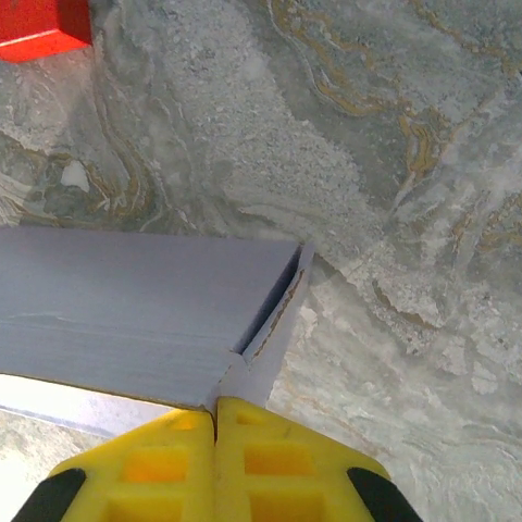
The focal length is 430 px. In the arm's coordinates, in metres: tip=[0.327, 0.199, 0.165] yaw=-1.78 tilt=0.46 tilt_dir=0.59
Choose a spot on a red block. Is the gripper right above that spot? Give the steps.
Red block: pixel (30, 24)
Where the gripper would land: (235, 393)
Offset right in the image ≈ -0.141 m
Offset up in the image ≈ 0.147 m
Image right, in the arm's axes = (cos(yaw), sin(yaw)) = (cos(-1.78), sin(-1.78)) = (-0.208, -0.978)
Image up, in the arm's axes = (-sin(yaw), cos(yaw)) = (0.978, -0.208)
Move = offset right × image right + offset up × image up = -0.141 × (-0.208, -0.978) + 0.147 × (0.978, -0.208) = (0.173, 0.107) m
Goal = tip + move = (0.327, 0.199) + (0.173, 0.107) = (0.500, 0.306) m
Distance to move = √(0.173² + 0.107²) = 0.203 m
Lined up (within 0.02 m)? 0.203 ≥ 0.02, so no
